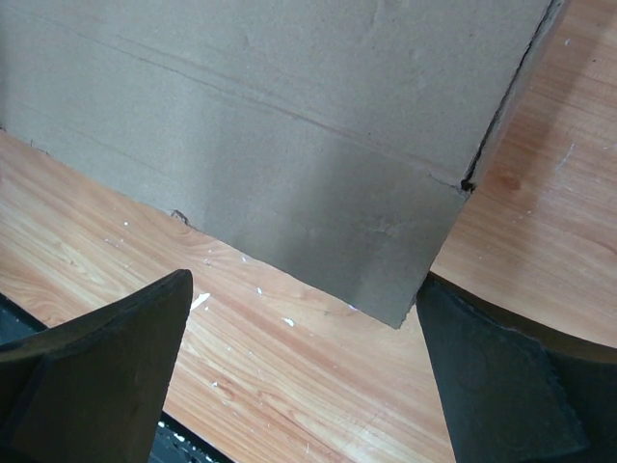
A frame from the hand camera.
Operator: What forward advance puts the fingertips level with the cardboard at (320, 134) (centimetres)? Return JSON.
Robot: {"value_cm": 2.4}
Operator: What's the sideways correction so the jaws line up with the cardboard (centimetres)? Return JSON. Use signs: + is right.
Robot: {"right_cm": 1.1}
